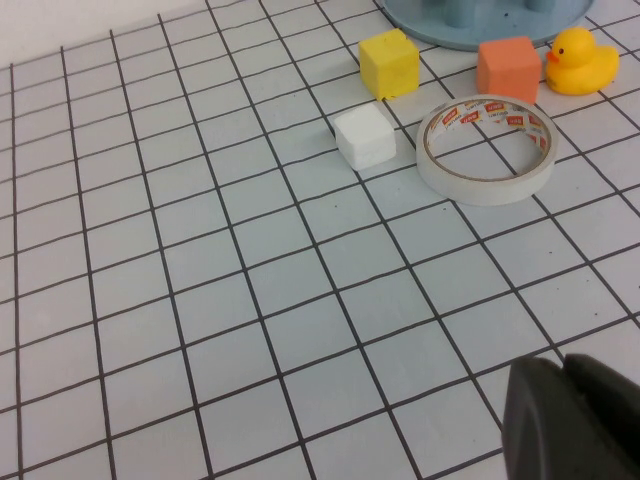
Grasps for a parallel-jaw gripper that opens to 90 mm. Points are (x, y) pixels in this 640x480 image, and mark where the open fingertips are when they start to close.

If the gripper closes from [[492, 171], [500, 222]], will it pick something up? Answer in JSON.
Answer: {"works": true}

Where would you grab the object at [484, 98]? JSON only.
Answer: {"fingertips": [[523, 157], [571, 161]]}

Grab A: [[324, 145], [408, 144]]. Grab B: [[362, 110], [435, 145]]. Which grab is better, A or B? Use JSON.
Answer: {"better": "A", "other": "slips"}

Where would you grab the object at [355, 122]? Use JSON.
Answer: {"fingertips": [[329, 160], [397, 132]]}

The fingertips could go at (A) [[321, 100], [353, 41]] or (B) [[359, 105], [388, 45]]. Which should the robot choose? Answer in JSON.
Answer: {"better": "B", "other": "misses"}

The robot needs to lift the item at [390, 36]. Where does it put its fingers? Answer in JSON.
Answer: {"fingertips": [[356, 87], [421, 64]]}

